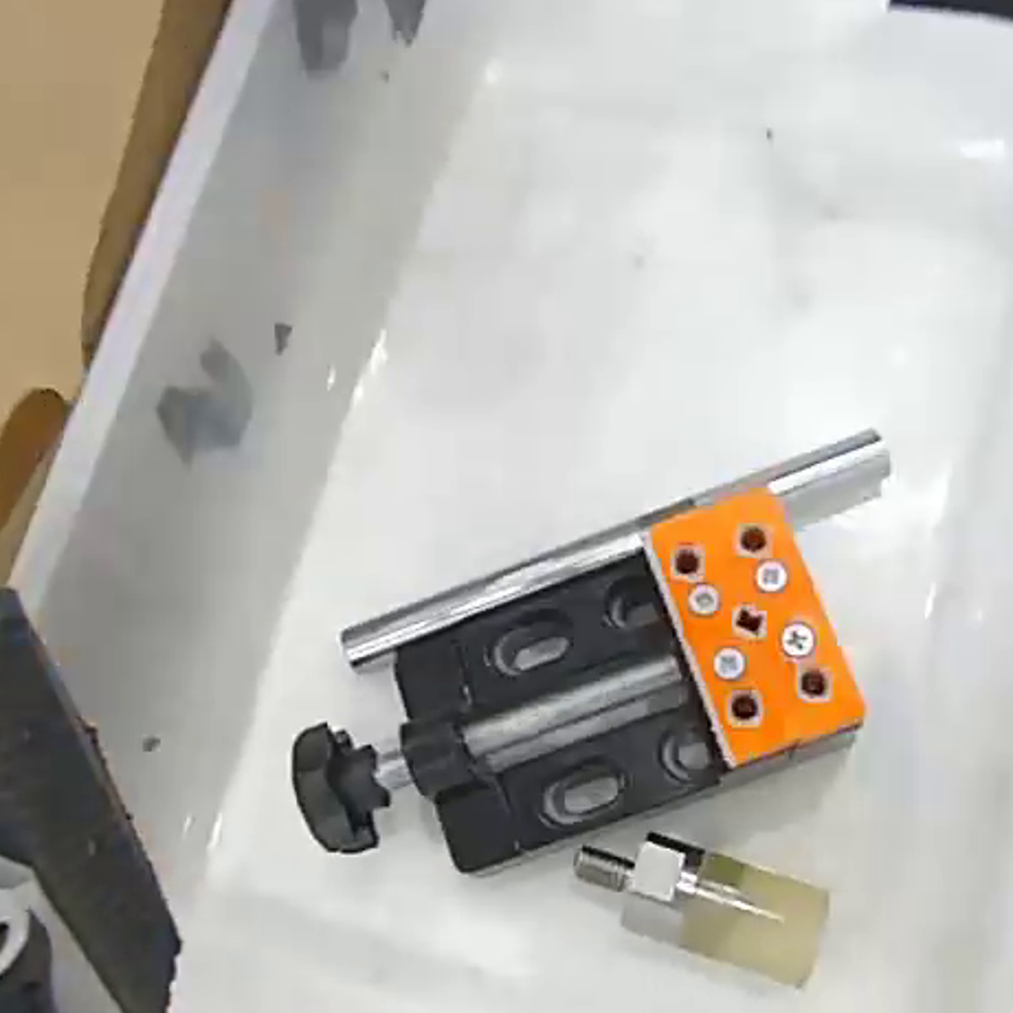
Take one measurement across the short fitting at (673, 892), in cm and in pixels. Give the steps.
Actual span ≈ 6.5 cm
Endpoints: (572, 859), (820, 941)
Span in the image = √((820 − 572)² + (941 − 859)²) = 261 px
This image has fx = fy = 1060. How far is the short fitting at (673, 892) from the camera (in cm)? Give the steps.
Distance from the camera = focal length × actual span / span in the image = 1060 × 6.5 / 261 = 26.4 cm
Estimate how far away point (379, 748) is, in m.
0.285
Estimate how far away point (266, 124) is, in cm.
24.0
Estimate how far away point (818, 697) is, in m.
0.242
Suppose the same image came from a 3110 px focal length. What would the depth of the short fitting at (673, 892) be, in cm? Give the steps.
Distance from the camera = focal length × actual span / span in the image = 3110 × 6.5 / 261 = 77.5 cm
